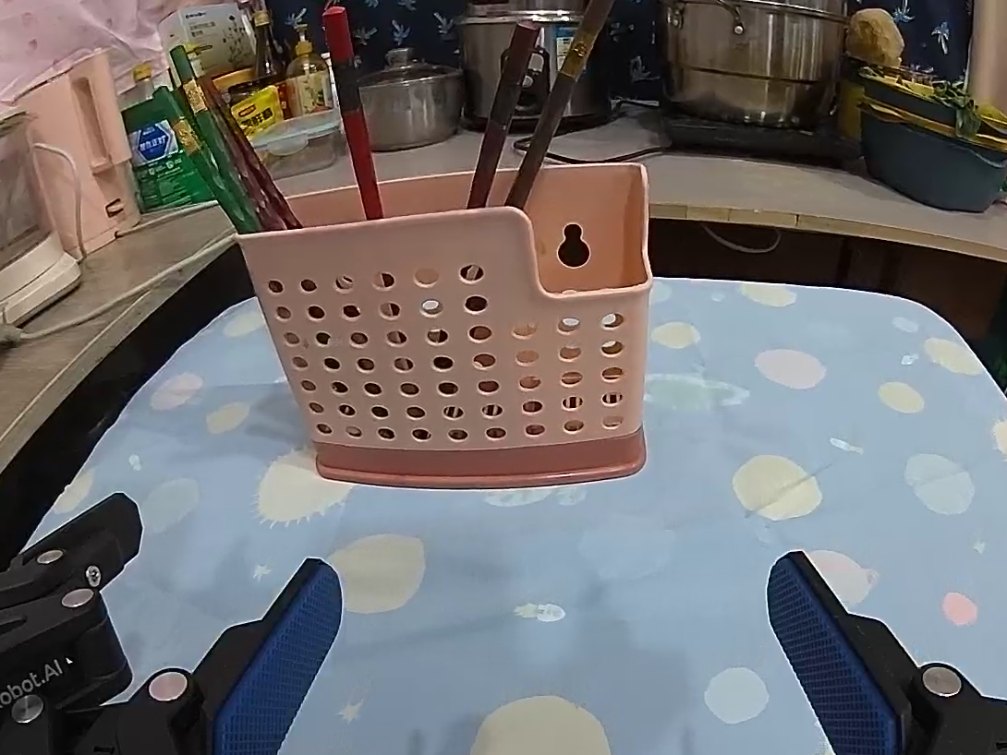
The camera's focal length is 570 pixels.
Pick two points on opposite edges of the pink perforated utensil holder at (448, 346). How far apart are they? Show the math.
Physical span ≈ 16.2 cm
Edge pixels: (440, 175), (460, 487)
Apparent span = √((460 - 440)² + (487 - 175)²) = 313 px
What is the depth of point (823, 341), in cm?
39.3
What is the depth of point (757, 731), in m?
0.186
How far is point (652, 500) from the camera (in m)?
0.284
